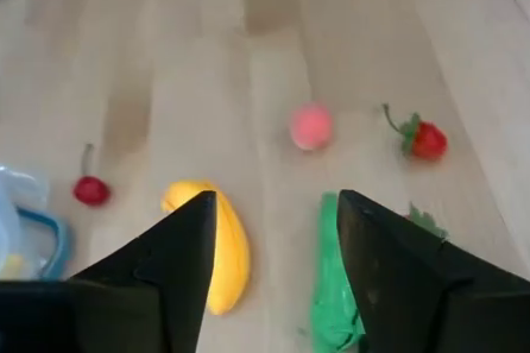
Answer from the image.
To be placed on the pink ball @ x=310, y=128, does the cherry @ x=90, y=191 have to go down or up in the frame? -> up
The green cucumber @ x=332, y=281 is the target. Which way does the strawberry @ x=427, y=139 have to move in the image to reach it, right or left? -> left
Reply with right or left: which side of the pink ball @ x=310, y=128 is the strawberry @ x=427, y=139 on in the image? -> right
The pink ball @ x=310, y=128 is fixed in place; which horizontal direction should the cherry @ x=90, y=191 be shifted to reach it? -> right
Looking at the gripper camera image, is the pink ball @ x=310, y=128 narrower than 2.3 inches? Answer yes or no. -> yes
